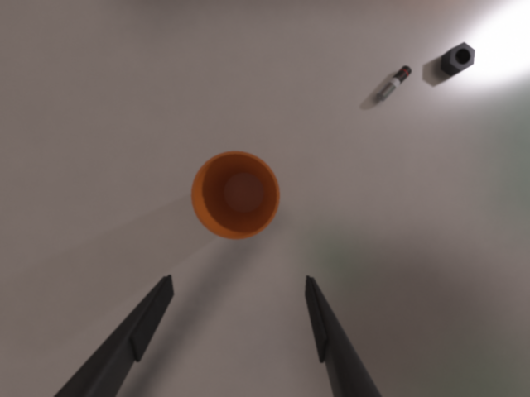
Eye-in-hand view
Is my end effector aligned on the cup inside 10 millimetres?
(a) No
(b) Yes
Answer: a
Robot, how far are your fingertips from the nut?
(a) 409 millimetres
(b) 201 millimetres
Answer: a
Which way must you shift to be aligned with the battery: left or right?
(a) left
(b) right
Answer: b
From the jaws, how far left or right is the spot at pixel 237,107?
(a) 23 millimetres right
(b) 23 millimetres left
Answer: b
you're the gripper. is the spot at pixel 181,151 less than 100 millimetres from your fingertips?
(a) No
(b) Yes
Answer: a
